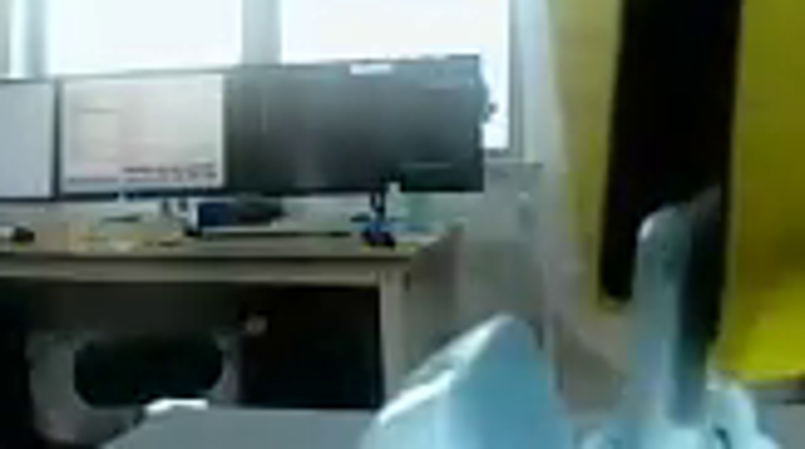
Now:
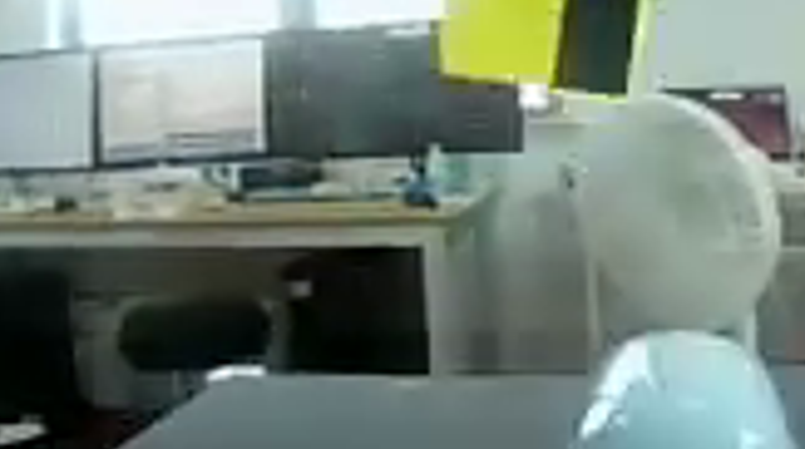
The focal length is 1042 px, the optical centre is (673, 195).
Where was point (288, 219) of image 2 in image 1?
[246, 255]
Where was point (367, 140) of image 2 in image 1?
[327, 177]
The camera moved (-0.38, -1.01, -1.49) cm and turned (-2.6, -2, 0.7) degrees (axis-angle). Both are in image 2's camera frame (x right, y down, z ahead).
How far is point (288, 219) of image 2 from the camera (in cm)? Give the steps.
Same point in image 1: (246, 255)
Lens distortion: too large to triangulate
Depth ≈ 204.0 cm
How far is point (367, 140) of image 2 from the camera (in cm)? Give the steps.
Same point in image 1: (327, 177)
Lens distortion: too large to triangulate
Depth ≈ 245.5 cm
